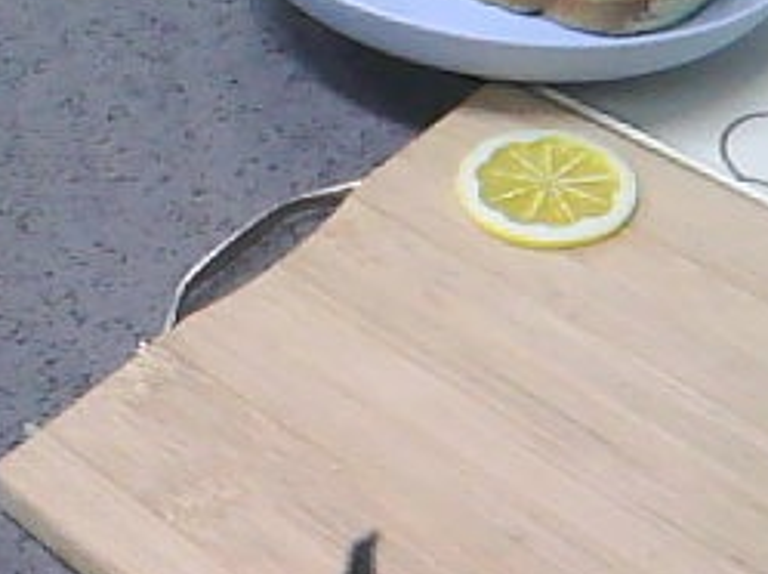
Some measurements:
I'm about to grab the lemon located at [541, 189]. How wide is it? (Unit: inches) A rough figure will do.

about 2 inches

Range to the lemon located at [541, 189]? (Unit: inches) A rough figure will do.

about 19 inches

